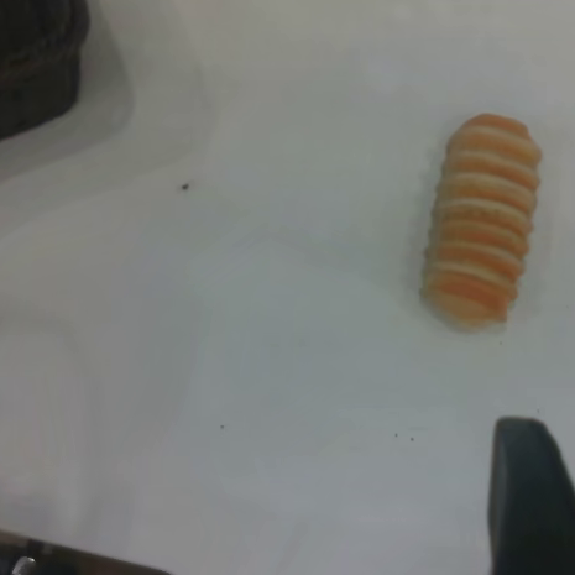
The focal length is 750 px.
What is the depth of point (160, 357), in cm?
49.6
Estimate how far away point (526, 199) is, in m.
0.498
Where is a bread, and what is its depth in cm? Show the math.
Position in the image: (484, 220)
Edges: (432, 213), (531, 229)
Span in the image = sqrt((531 - 432)^2 + (229 - 213)^2) = 100 px
Actual span: about 6.5 cm
Distance = focal length * actual span / span in the image = 750 * 6.5 / 100 = 48.8 cm
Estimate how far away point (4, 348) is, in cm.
50.3
